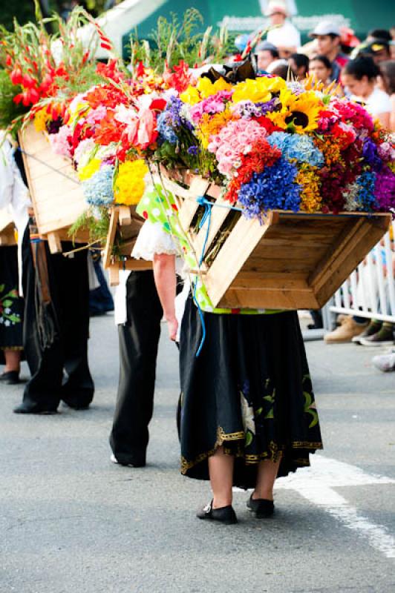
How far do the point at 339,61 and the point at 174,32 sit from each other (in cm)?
1371

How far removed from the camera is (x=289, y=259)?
9165mm

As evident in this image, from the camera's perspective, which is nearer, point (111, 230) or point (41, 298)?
point (111, 230)

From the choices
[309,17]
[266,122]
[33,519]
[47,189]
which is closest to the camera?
[266,122]

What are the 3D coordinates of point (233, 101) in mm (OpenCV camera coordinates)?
(143, -778, 8735)

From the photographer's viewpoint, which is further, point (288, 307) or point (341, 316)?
point (341, 316)

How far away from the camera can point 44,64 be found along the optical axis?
46.4 feet

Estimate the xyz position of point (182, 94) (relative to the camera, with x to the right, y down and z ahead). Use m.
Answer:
(-0.06, -0.86, 9.33)

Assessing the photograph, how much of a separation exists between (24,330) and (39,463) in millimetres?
3349

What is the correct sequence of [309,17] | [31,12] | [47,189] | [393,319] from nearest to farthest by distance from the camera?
1. [47,189]
2. [393,319]
3. [309,17]
4. [31,12]

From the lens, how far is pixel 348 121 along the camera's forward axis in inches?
348

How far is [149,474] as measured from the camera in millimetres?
11831

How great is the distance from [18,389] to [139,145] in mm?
7853

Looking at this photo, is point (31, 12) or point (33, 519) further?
point (31, 12)

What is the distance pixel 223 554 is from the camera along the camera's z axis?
8.97m

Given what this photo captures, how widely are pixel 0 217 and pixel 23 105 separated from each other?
7.62ft

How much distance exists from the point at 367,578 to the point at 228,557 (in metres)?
0.83

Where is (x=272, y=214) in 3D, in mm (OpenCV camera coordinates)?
(283, -308, 8251)

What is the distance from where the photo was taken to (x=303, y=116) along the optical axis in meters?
8.65

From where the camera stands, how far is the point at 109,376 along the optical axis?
59.4ft

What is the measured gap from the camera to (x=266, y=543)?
30.3ft

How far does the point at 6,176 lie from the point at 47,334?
115 centimetres

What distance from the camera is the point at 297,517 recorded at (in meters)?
9.98
